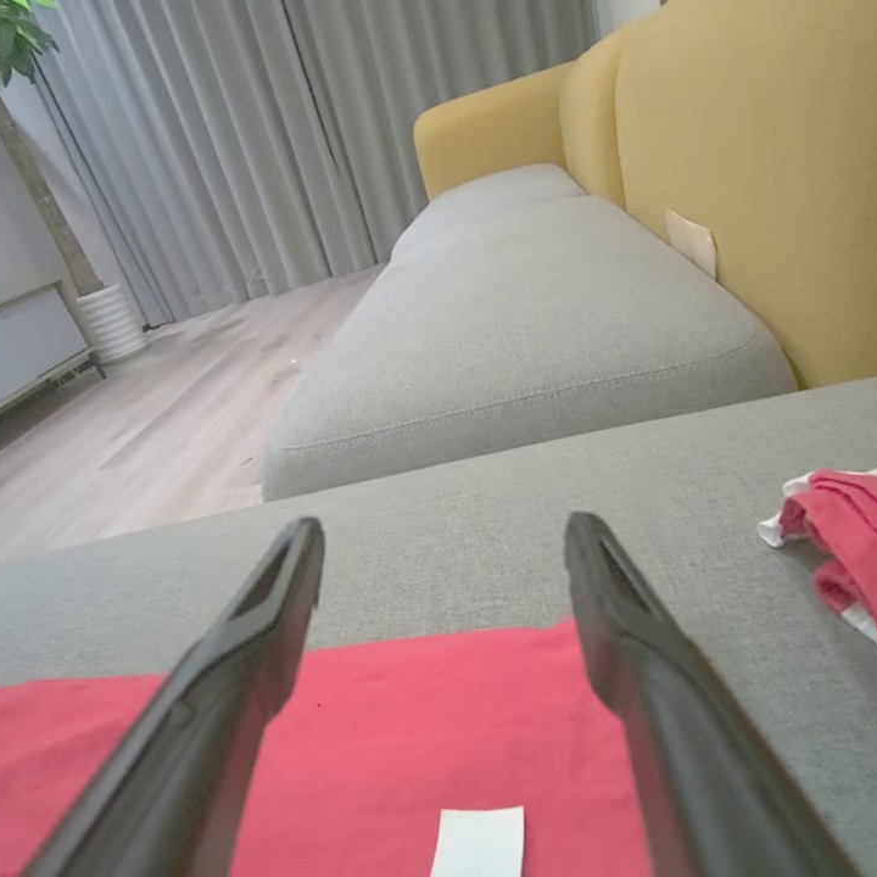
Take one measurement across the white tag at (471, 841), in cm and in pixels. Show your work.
Physical size ≈ 2.4 cm
Opposite edges: (437, 841), (521, 841)
Size in the image = 521 - 437 = 84 px
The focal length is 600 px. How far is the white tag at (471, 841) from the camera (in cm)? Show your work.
Distance = focal length · physical size / size in the image = 600 · 2.4 / 84 = 17.1 cm
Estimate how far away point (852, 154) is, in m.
0.440
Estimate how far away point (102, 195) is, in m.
3.593
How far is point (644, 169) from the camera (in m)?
1.127
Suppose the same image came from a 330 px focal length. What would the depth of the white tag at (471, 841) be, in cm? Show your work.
Distance = focal length · physical size / size in the image = 330 · 2.4 / 84 = 9.4 cm
